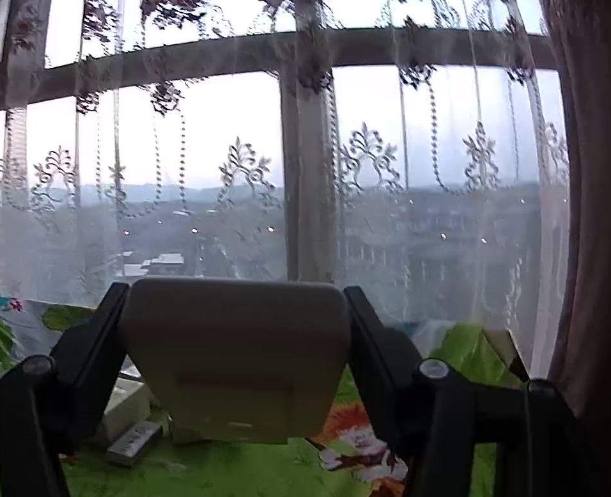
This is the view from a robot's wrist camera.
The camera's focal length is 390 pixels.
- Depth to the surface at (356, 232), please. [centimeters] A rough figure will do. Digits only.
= 71
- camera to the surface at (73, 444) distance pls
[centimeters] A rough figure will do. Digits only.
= 6
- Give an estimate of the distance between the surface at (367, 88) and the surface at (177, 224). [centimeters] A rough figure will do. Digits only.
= 44
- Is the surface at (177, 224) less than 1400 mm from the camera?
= Yes.
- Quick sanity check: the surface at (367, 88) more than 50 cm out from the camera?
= Yes.
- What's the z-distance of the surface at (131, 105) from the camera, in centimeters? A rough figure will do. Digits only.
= 67
